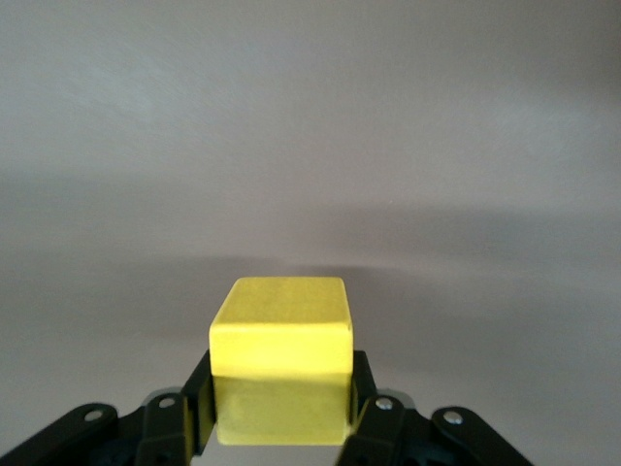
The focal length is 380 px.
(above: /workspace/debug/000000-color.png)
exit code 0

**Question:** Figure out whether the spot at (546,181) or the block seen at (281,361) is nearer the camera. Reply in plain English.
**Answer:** Looks like the block seen at (281,361).

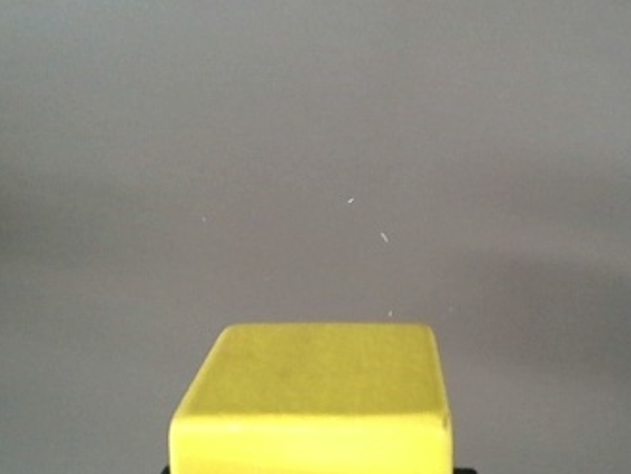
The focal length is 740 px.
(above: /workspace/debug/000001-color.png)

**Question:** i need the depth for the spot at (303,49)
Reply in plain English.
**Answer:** About 41.9 centimeters from the camera.

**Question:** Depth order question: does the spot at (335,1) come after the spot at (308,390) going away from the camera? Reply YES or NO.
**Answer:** YES

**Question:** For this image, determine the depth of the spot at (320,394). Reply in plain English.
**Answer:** The spot at (320,394) sits about 13.9 centimeters away.

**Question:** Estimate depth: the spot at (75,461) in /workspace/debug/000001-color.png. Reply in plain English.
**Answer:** The camera is 52.7 centimeters from the spot at (75,461) in /workspace/debug/000001-color.png.

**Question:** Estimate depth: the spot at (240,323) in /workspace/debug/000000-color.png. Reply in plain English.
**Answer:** Estimated at 13.0 centimeters.

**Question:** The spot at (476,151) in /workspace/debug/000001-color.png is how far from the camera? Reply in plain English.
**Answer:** The spot at (476,151) in /workspace/debug/000001-color.png sits about 42.3 centimeters away.

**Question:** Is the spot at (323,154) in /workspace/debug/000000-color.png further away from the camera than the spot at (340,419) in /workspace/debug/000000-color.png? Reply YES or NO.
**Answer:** YES

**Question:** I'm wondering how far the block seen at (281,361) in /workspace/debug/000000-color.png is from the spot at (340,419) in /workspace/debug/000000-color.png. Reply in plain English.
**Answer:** Roughly 3.1 centimeters in a straight line.

